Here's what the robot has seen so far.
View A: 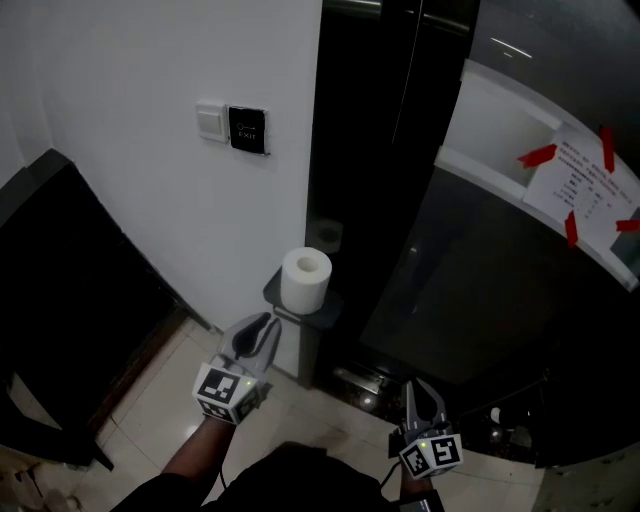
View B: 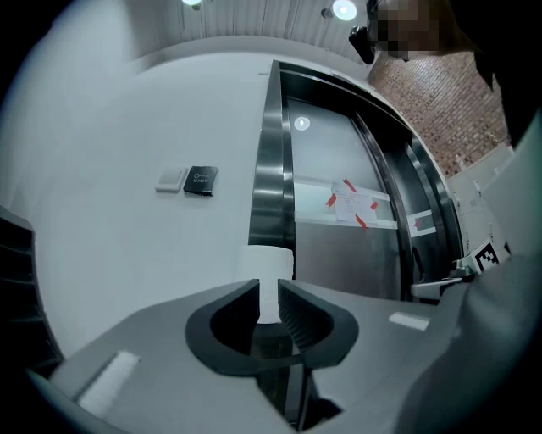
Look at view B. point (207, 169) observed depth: 339 millimeters
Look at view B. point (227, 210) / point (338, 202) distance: 534 millimeters
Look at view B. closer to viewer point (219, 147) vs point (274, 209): point (274, 209)
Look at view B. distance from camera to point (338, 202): 597 millimeters
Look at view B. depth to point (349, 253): 521 millimeters
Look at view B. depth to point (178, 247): 269 millimeters
